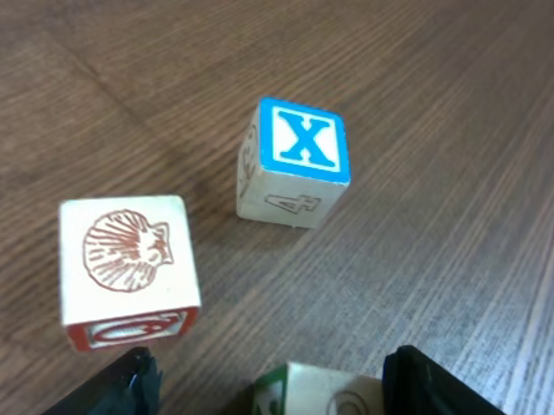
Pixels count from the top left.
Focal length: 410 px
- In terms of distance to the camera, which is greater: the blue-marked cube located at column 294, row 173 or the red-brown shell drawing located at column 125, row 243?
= blue-marked cube
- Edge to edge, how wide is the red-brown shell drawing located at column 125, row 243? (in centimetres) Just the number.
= 1.9
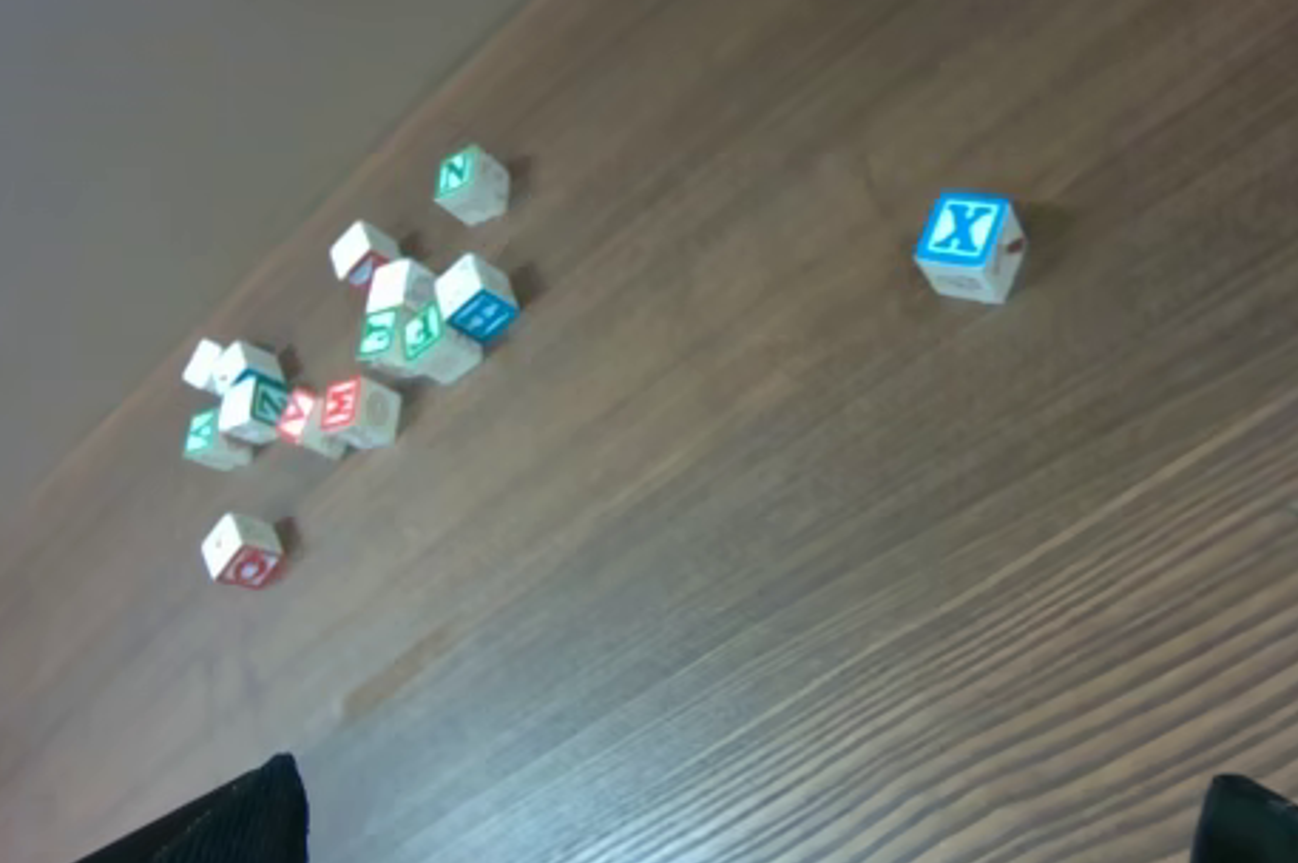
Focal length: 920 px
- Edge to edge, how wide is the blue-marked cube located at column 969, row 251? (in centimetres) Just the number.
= 4.0
